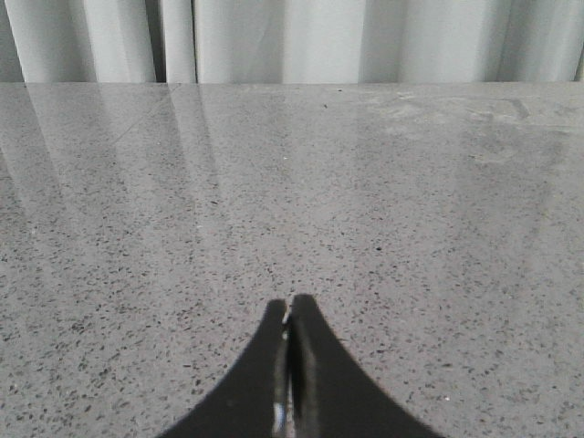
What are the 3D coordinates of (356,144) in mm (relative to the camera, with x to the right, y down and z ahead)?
(64, -61, 430)

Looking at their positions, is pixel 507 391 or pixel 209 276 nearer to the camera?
pixel 507 391

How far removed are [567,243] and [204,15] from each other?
51.1 cm

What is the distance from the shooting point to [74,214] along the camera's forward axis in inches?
12.42

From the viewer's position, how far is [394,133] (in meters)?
0.454

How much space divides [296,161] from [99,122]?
0.242 metres

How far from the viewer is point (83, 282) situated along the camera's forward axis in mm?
249

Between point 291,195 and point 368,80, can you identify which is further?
point 368,80

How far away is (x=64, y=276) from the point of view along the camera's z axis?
25.3cm

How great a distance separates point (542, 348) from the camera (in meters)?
0.203

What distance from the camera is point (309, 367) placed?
0.081 metres

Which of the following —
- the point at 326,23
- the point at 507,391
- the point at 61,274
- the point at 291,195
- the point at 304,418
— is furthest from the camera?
the point at 326,23

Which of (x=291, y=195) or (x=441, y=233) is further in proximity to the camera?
(x=291, y=195)

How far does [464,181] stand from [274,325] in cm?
29.8

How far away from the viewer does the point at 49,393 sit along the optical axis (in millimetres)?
185

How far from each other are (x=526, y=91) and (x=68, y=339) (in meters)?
0.589

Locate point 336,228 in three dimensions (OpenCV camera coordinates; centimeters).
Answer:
(3.1, 1.3, 29.5)

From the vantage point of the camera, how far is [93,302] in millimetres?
234

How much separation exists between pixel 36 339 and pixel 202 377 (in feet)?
0.277

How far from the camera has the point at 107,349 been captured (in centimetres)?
20.6

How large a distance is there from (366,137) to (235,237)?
0.215 meters

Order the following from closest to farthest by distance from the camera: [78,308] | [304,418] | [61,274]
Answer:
[304,418]
[78,308]
[61,274]

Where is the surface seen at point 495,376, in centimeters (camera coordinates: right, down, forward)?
(8.7, 7.0, 19.0)
